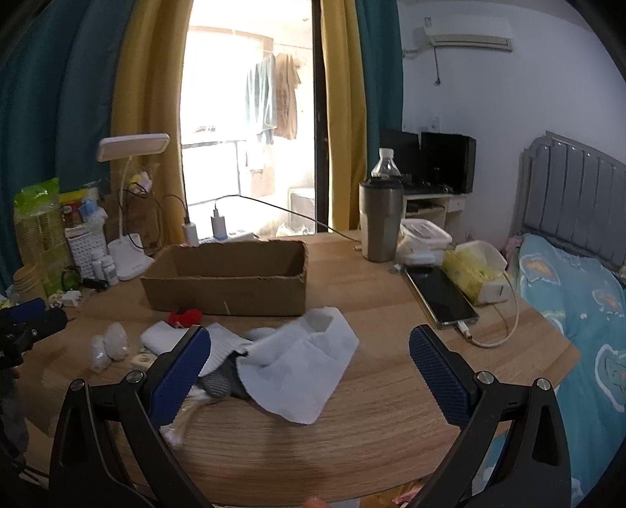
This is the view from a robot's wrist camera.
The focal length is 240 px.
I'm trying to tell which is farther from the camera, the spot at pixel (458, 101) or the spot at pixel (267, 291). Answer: The spot at pixel (458, 101).
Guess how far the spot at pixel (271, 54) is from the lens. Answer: Approx. 131.1 cm.
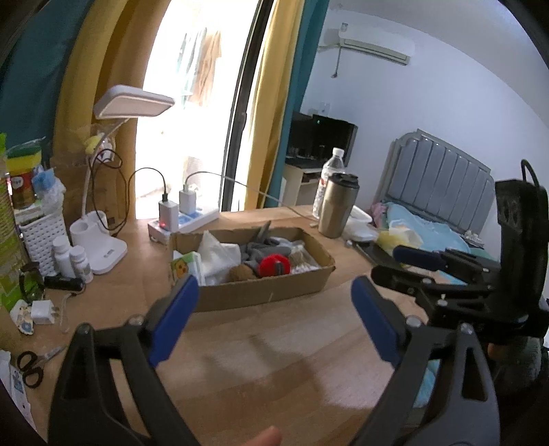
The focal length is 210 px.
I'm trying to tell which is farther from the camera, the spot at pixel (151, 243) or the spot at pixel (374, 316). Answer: The spot at pixel (151, 243).
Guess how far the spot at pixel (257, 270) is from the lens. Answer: Approx. 33.1 cm.
